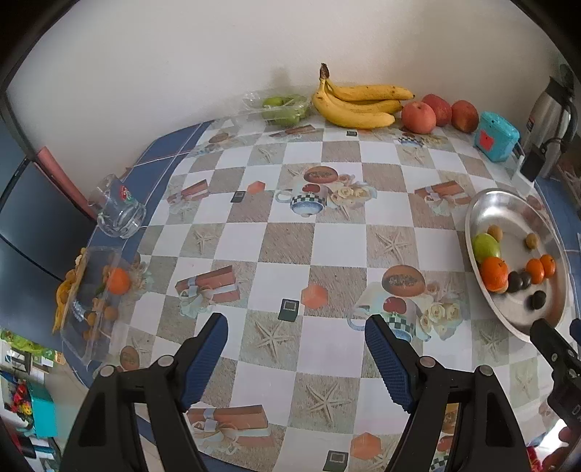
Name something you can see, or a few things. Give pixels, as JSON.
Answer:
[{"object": "round steel tray", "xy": [508, 203]}, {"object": "glass mug", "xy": [118, 212]}]

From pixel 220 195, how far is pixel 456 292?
0.38 meters

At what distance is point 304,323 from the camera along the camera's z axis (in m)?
0.23

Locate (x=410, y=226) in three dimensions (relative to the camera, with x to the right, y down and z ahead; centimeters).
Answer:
(15.3, -3.8, 26.5)

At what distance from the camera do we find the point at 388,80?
372 millimetres

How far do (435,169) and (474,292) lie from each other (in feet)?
0.71

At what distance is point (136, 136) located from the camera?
0.58m

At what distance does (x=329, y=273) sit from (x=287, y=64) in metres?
0.50

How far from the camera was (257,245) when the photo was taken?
293mm

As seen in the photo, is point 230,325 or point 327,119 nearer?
point 230,325

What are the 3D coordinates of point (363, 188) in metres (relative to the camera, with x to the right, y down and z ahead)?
(0.101, -0.098, 0.307)

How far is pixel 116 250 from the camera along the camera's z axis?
0.832ft

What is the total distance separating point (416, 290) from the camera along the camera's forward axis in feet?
0.74

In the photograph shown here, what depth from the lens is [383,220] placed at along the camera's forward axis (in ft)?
0.91

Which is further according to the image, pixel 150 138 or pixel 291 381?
pixel 150 138

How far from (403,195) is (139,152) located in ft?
2.92

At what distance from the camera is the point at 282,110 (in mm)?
378

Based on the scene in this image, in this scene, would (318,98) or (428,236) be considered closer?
(428,236)
